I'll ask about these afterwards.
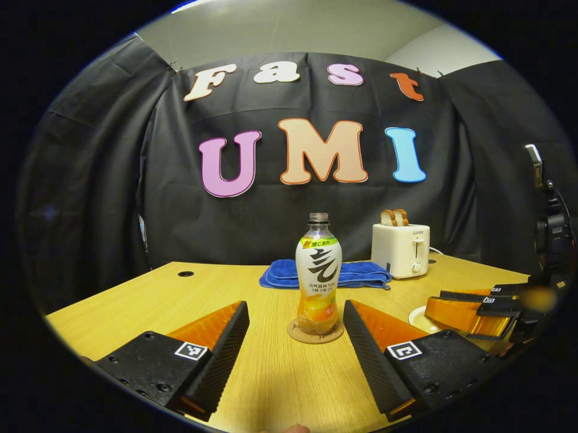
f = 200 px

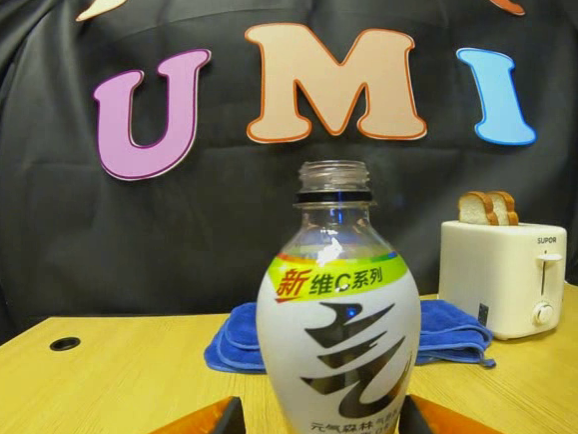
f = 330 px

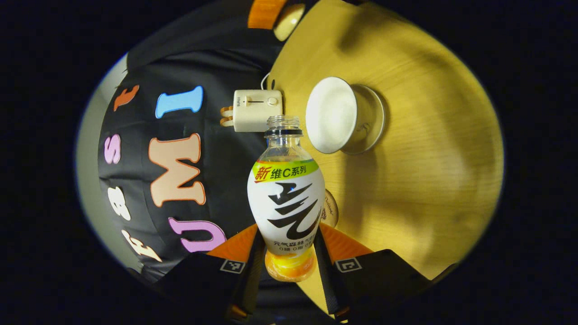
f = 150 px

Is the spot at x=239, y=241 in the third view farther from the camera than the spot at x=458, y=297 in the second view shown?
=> no
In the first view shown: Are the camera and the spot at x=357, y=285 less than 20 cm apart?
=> no
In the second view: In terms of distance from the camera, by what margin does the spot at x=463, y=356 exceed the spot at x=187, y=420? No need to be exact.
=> 17 cm
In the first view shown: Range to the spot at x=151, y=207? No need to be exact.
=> 64 cm
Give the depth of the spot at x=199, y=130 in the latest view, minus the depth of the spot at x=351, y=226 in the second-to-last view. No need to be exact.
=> 50 cm
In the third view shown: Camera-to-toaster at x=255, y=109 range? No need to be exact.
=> 39 cm
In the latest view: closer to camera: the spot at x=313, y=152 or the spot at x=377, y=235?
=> the spot at x=377, y=235
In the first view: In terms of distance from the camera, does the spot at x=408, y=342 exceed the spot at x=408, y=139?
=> no
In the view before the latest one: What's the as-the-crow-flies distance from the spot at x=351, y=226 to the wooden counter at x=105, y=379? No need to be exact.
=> 36 cm
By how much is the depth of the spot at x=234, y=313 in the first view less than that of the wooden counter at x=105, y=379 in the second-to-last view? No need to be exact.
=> 16 cm
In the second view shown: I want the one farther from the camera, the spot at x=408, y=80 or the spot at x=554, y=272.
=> the spot at x=408, y=80
